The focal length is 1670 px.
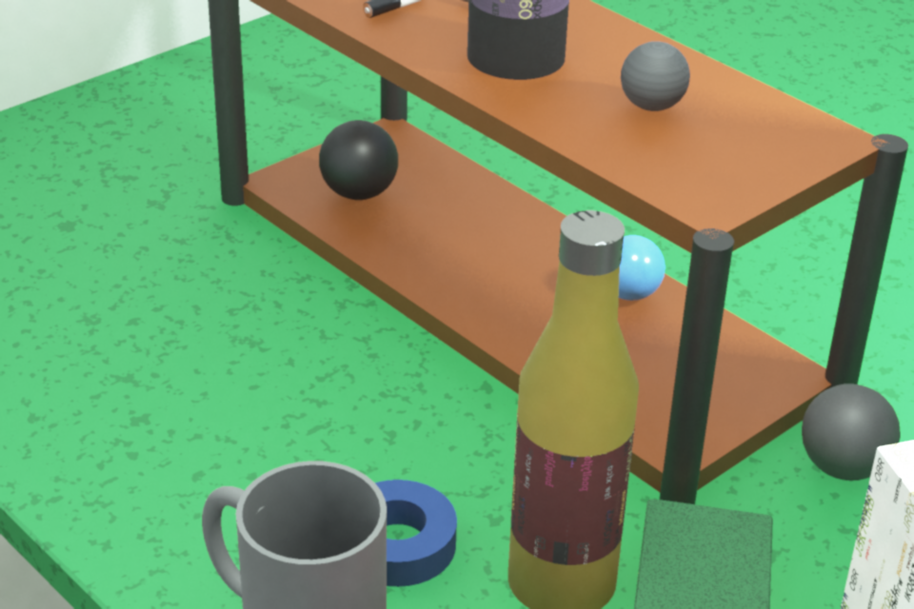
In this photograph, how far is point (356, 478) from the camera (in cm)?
82.4

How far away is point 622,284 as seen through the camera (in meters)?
1.082

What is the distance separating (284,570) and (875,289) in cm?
41.7

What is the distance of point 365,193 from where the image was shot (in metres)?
1.173

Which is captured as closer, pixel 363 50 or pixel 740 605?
pixel 740 605

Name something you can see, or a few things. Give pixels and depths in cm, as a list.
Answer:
- mug [303, 529]: 85.3 cm

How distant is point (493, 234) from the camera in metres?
1.164

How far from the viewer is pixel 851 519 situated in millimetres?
962

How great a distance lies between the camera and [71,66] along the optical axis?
134.5 centimetres

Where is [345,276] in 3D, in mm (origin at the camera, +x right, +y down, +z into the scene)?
(-77, -19, 1146)

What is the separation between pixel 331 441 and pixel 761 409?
262 mm

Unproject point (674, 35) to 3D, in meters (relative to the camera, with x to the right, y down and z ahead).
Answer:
(0.189, -0.234, 1.452)

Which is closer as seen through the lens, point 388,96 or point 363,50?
point 363,50

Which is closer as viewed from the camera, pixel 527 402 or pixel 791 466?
pixel 527 402

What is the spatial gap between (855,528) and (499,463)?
0.209 meters

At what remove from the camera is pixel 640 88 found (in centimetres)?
94.5

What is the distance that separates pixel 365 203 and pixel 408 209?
3.2 centimetres

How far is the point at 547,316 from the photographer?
1.088 meters
